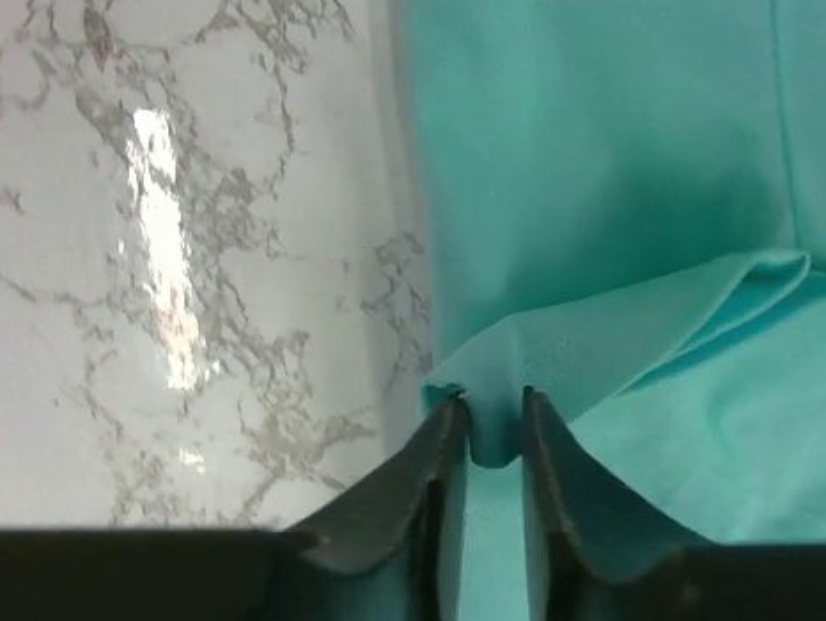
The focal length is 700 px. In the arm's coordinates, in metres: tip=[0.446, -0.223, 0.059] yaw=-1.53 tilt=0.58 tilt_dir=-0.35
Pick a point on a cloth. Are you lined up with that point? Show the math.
Cloth: at (734, 133)
Where the gripper would land: (473, 374)
Error right in the image: about 0.072 m
Error up in the image: about 0.053 m
Image right, in the arm's axes = (cos(yaw), sin(yaw)) = (cos(-1.53), sin(-1.53)) = (0.041, -0.999)
Image up, in the arm's axes = (-sin(yaw), cos(yaw)) = (0.999, 0.041)
Move = error right * image right + error up * image up = 0.072 * (0.041, -0.999) + 0.053 * (0.999, 0.041) = (0.056, -0.070) m
Target = tip + move = (0.446, -0.223) + (0.056, -0.070) = (0.502, -0.293) m
Distance to move = sqrt(0.056^2 + (-0.070)^2) = 0.090 m
Lined up (within 0.02 m)? 0.090 >= 0.02, so no
